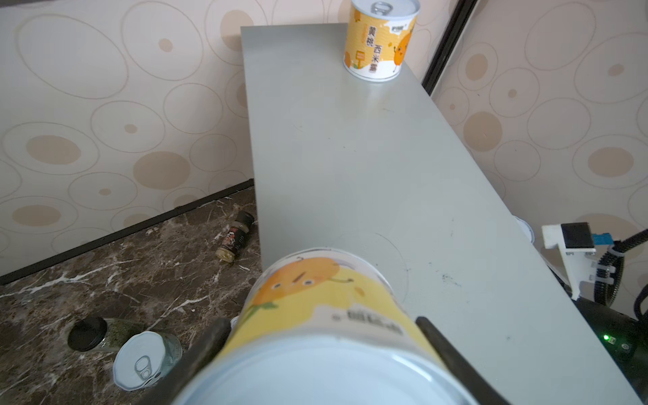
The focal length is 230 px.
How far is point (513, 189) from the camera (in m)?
0.62
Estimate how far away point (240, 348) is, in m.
0.05
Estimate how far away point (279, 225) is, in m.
0.17
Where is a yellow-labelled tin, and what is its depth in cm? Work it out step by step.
Pixel: (381, 21)
Edge pixels: (346, 33), (409, 42)
Apparent span = √((409 - 346)² + (42 - 33)²) = 64 px
Actual span ≈ 6.9 cm
Depth = focal length · actual span / apparent span = 230 · 6.9 / 64 = 24.8 cm
